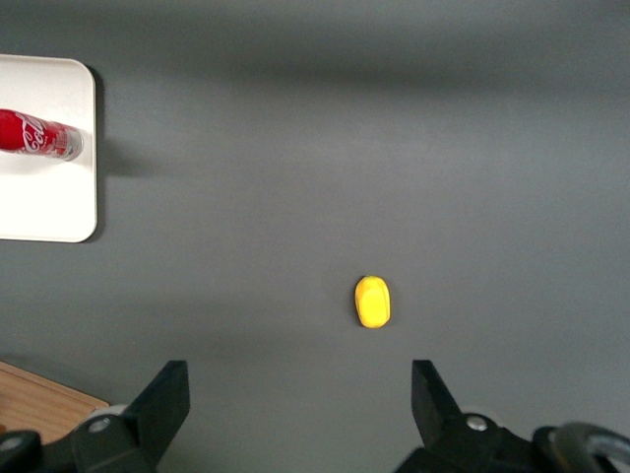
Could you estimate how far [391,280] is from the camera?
599 millimetres

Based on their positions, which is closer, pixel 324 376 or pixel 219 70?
pixel 219 70

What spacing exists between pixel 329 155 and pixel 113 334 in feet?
1.447

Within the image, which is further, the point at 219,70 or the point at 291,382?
the point at 291,382

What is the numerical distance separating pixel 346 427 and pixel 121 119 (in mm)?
600

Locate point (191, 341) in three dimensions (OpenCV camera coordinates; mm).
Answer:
(-204, 166, 602)

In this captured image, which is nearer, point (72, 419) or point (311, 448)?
point (72, 419)

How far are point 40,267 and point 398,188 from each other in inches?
22.29

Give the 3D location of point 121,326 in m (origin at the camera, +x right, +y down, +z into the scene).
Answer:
(-0.313, 0.142, 0.596)

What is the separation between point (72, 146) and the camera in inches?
21.33

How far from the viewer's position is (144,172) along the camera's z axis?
1.876 feet

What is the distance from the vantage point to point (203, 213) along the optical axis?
0.580 m

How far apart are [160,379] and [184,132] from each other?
51.1cm

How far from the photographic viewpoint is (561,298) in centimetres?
61.0

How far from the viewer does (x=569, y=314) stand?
61.4 centimetres

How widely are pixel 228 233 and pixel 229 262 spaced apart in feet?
0.151

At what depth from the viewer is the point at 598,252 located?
0.604 metres

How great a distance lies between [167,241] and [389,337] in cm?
38.0

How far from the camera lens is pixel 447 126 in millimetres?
576

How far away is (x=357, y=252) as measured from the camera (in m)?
0.593

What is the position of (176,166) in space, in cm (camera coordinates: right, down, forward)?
(-21.6, -10.7, 57.2)
